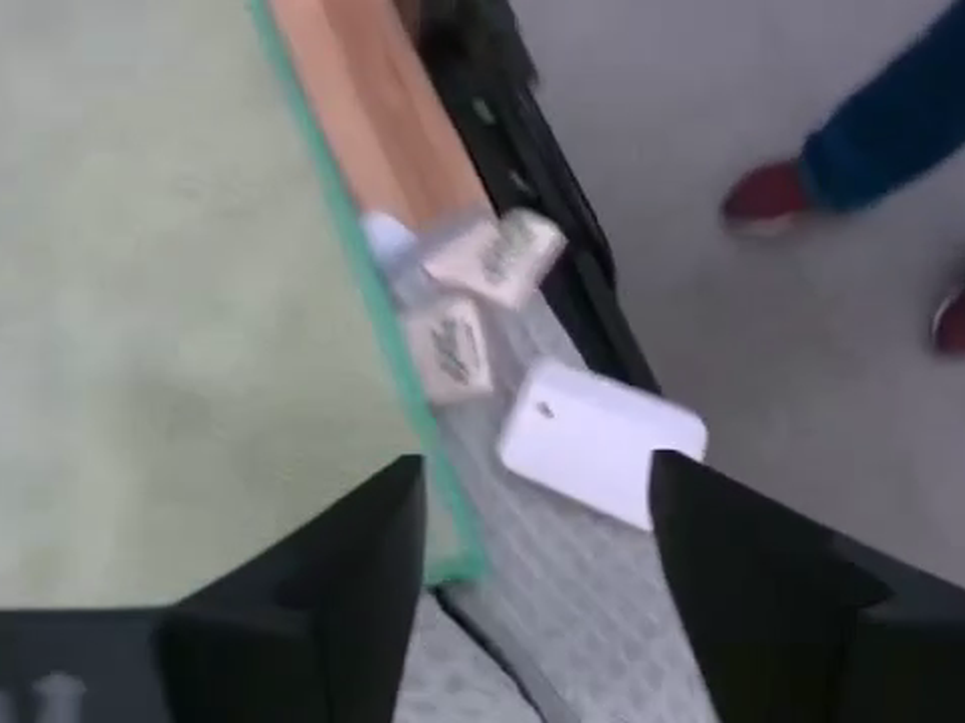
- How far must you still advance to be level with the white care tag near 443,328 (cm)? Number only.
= 9.1
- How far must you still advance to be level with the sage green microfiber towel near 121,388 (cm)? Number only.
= 8.2
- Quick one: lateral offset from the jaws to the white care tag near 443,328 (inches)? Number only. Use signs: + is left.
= +0.8
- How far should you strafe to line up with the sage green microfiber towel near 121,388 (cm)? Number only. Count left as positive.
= +11.5
